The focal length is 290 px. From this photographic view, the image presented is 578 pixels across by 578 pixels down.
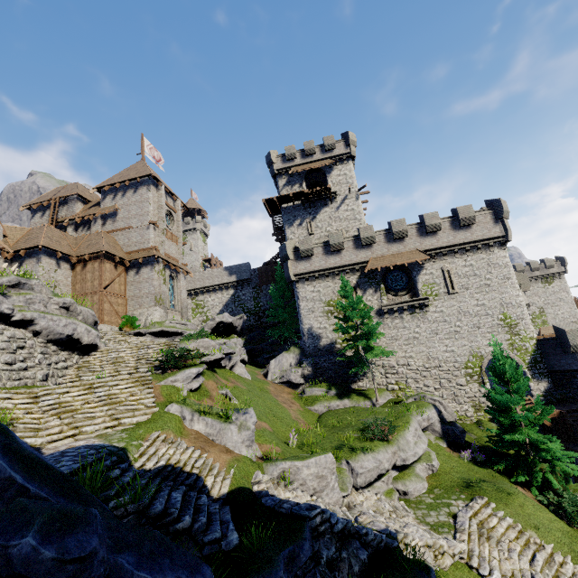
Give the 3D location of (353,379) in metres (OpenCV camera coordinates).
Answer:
(5.65, 7.94, 25.28)

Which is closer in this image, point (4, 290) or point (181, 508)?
point (181, 508)

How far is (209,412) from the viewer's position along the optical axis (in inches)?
478

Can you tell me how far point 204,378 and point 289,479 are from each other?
696 centimetres

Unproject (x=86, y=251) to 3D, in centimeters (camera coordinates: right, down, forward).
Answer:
(-1828, -338, 2606)

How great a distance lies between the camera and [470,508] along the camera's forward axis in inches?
502

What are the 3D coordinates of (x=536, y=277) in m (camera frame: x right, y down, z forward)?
(46.26, -2.11, 54.12)

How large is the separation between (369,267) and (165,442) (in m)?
21.8

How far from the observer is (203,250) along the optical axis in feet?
244

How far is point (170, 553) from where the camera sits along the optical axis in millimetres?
4887

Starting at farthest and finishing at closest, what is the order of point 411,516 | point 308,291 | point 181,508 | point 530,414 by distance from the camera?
point 308,291, point 530,414, point 411,516, point 181,508

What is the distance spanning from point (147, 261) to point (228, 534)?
26.8m

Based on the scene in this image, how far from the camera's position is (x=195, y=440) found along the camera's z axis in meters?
10.7

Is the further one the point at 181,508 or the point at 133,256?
the point at 133,256

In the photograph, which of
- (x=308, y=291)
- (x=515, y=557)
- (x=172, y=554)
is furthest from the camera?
(x=308, y=291)

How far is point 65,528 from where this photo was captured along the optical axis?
3424 millimetres

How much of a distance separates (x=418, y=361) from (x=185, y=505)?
2306 centimetres

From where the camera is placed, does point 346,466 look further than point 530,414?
No

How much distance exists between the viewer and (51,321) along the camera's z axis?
14.1 m

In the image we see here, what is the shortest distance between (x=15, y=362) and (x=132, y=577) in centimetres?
1240

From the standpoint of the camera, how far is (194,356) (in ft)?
51.9

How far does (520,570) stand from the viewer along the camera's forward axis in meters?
10.5

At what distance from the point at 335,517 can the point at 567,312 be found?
66.6 meters
